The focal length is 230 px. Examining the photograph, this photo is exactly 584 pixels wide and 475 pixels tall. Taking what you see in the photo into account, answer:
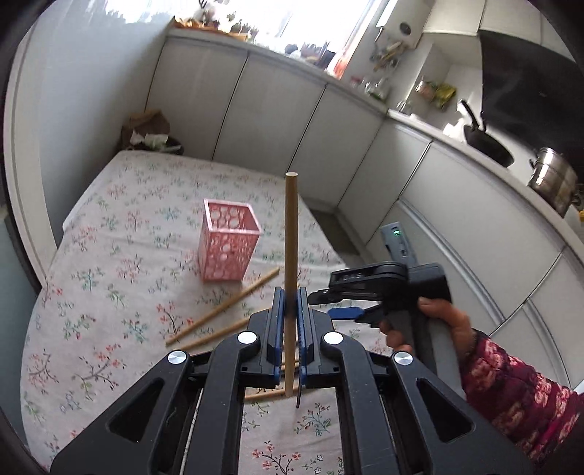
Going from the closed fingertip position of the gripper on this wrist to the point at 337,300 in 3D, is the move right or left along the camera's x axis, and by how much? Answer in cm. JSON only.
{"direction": "right", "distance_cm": 5.6}

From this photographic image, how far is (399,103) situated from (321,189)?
2.740 ft

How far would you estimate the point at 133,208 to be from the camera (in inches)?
13.98

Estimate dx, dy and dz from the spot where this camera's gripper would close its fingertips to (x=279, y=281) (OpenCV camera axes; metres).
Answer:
(-0.022, 0.036, 0.251)

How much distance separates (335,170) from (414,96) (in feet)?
2.850

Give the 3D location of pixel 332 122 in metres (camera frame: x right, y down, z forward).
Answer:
(0.206, -0.593, 1.020)

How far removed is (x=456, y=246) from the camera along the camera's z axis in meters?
0.666

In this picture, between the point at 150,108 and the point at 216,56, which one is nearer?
the point at 216,56

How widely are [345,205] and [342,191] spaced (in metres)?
0.086

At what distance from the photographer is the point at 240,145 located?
3.248 feet

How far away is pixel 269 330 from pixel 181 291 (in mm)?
252

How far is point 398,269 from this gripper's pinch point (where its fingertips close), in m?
0.122

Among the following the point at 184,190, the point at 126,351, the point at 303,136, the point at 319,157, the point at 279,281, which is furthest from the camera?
the point at 319,157

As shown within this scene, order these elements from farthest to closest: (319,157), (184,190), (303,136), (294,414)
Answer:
1. (319,157)
2. (303,136)
3. (184,190)
4. (294,414)

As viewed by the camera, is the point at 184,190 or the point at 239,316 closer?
the point at 239,316

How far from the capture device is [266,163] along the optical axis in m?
1.088

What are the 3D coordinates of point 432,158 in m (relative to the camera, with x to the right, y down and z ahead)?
(0.599, -0.349, 0.780)

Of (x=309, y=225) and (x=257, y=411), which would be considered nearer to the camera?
(x=257, y=411)

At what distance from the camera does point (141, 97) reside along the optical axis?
62.6 centimetres

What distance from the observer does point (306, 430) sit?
193mm

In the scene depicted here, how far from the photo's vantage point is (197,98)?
78.2cm

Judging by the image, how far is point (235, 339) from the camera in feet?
0.243

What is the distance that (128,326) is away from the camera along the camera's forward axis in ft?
0.674

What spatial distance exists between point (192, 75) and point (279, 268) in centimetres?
90.7

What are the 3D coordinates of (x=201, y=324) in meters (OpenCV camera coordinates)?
(-0.117, 0.109, 0.261)

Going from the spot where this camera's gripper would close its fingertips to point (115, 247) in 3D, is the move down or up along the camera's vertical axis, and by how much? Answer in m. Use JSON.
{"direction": "up", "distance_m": 0.023}

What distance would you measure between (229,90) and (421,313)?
1.030 meters
